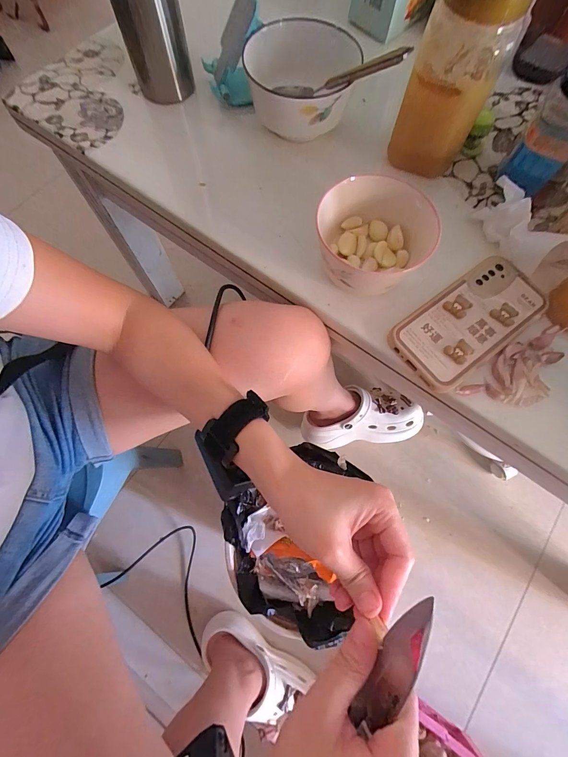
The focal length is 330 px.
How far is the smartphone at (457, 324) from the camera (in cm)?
33.0
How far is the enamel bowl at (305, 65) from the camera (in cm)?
38.8
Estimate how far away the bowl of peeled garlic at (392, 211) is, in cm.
32.9
